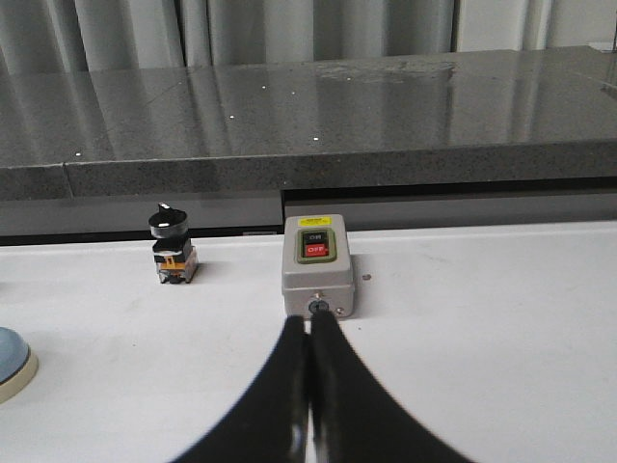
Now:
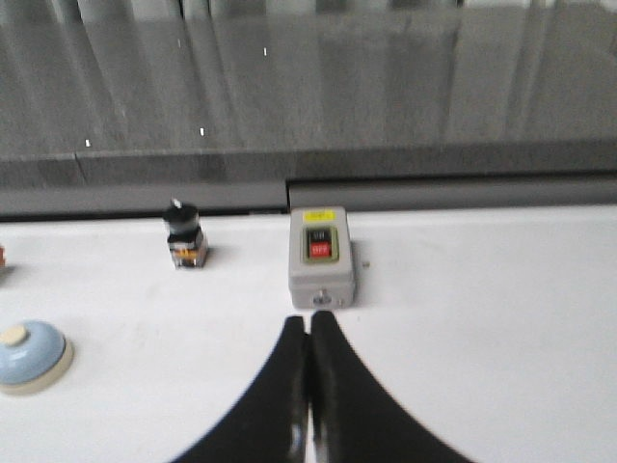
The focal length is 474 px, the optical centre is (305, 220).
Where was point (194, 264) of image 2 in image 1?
[181, 279]
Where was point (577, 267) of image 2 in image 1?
[596, 274]
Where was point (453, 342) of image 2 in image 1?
[465, 348]
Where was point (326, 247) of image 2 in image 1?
[322, 247]
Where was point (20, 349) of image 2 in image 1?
out of view
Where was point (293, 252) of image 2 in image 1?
[287, 253]
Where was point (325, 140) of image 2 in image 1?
[321, 148]
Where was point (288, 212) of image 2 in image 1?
[284, 230]
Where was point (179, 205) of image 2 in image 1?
[167, 207]
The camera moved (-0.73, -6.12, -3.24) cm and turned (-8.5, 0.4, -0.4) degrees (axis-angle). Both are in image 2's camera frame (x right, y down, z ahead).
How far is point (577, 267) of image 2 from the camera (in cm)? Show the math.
In image 1: (596, 274)
Lens distortion: small
Without the rotation = (596, 274) rotated by (8.5, -0.4, 0.4) degrees = (590, 205)
Parallax in y = 205 - 267 = -62 px
Pixels from centre = 205 - 220 = -15 px
Depth = (focal length * move down - pixels from centre * move ahead) / parallax = (474 * (-6.12) - (-15) * (-3.24)) / (-62) = (-2900.88 - 48.6) / (-62) = -2949.48 / (-62) = 47.6 cm
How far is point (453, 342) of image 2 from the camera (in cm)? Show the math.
In image 1: (465, 348)
Lens distortion: small
Without the rotation = (465, 348) rotated by (8.5, -0.4, 0.4) degrees = (456, 276)
Parallax in y = 276 - 342 = -66 px
Pixels from centre = 276 - 220 = 56 px
Depth = (focal length * move down - pixels from centre * move ahead) / parallax = (474 * (-6.12) - 56 * (-3.24)) / (-66) = (-2900.88 - (-181.44)) / (-66) = -2719.44 / (-66) = 41.2 cm
